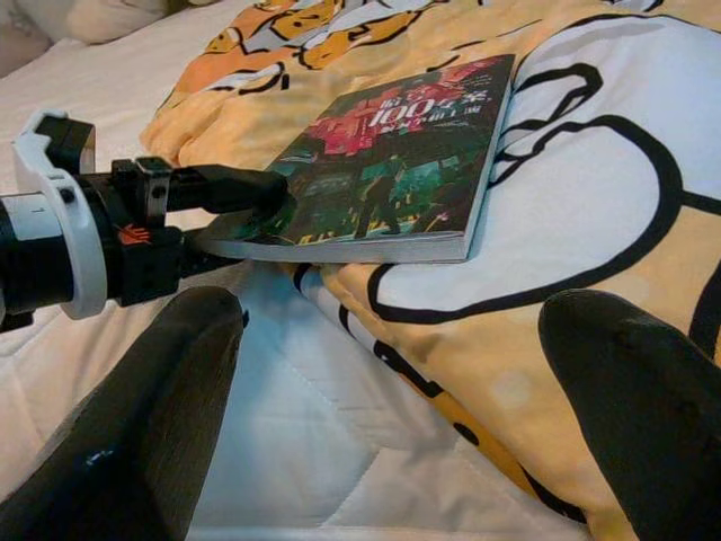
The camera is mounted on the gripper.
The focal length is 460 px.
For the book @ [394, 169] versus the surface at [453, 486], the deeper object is the book @ [394, 169].
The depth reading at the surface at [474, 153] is 21.8 cm.
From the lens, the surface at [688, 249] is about 13.0 cm away.
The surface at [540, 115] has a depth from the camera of 22.1 cm.
